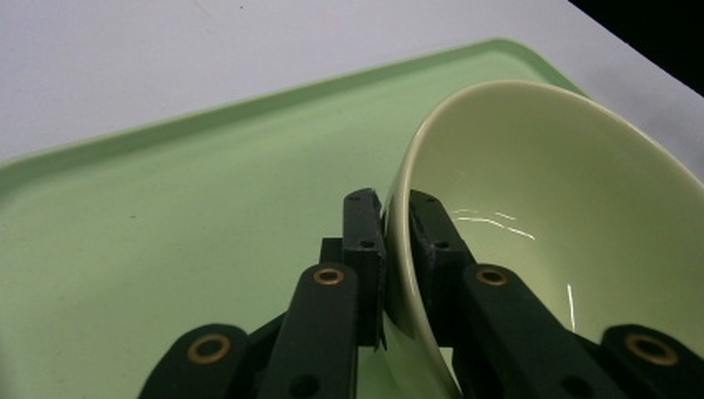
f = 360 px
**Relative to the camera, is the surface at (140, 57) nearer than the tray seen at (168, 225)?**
No.

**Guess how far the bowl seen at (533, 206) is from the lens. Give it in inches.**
6.6 inches.

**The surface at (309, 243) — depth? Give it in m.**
0.161 metres.

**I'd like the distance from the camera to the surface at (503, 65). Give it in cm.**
29.9 centimetres.

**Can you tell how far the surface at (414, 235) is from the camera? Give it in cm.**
8.5 centimetres.

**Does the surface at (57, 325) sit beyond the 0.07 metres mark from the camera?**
Yes.

